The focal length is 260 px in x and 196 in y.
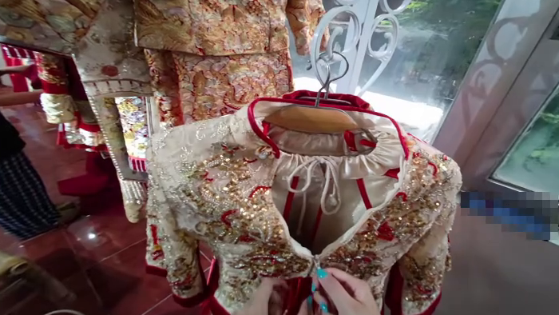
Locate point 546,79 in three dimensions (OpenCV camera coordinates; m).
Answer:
(0.507, -0.190, 0.403)

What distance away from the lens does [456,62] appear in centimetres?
50.2

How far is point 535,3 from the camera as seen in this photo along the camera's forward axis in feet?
1.096

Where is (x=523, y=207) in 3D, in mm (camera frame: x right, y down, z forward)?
(564, 155, 577)

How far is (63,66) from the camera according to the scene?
1.978ft

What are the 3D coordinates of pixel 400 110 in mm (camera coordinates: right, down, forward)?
(628, -319, 1233)

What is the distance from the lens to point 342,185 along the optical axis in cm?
38.2

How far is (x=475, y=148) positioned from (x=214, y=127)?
610 mm

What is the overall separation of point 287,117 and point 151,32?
32.7 cm

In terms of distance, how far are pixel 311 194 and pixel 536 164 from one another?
0.543 metres

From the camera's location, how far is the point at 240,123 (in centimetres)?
30.3

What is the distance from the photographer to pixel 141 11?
1.320 feet

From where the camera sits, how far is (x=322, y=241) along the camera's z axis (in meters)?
0.451

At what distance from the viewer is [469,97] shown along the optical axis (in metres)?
0.514

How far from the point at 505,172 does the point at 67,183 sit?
257.1 centimetres

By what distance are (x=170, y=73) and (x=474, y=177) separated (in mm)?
785

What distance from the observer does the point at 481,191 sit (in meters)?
0.664
